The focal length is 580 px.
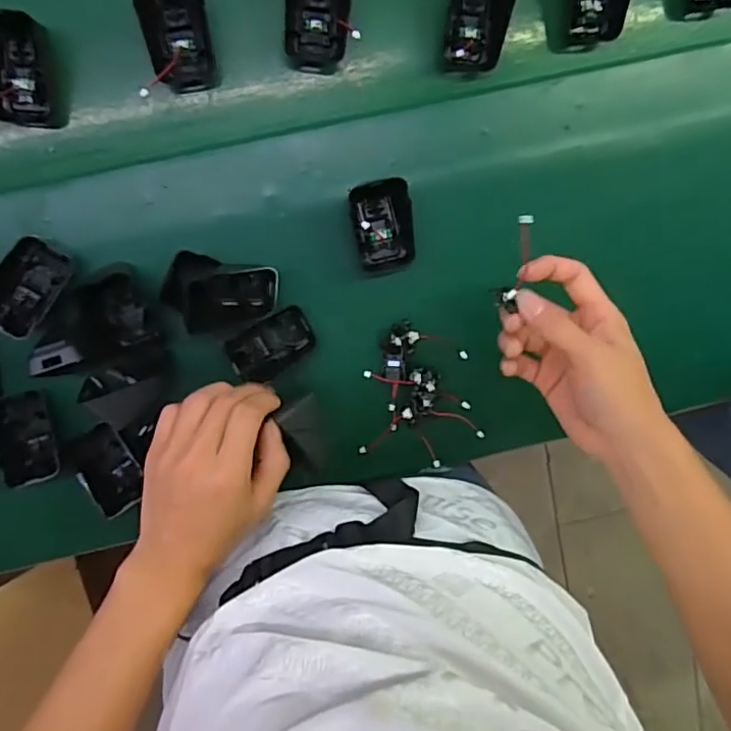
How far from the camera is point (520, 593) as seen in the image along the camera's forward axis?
14.04 inches

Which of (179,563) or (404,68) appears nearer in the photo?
(179,563)

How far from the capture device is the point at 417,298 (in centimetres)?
48.4

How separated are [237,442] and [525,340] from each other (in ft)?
0.71

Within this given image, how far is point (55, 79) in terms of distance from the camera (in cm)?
40.2

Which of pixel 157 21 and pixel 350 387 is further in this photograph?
pixel 350 387

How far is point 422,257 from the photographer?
18.81 inches

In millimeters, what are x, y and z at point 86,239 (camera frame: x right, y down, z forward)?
(-208, -94, 425)

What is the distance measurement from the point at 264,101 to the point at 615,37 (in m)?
0.27

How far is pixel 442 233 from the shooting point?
18.65 inches

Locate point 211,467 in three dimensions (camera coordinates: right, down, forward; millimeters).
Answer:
(-92, 61, 347)

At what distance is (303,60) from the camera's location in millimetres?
422

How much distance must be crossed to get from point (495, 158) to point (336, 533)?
0.31 m

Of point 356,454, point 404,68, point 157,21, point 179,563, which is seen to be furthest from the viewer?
point 356,454

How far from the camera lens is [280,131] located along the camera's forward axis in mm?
429

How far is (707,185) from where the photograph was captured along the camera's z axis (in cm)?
47.2

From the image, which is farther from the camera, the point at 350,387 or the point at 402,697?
the point at 350,387

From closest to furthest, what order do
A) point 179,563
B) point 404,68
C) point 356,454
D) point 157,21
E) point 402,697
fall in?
point 402,697 < point 179,563 < point 157,21 < point 404,68 < point 356,454

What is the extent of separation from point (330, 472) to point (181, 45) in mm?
344

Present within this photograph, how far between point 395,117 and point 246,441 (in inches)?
10.40

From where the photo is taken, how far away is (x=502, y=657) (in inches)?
11.92

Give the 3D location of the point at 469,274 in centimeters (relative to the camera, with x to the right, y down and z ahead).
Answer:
(8.7, -7.7, 48.9)

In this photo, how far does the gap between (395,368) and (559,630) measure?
0.22 m
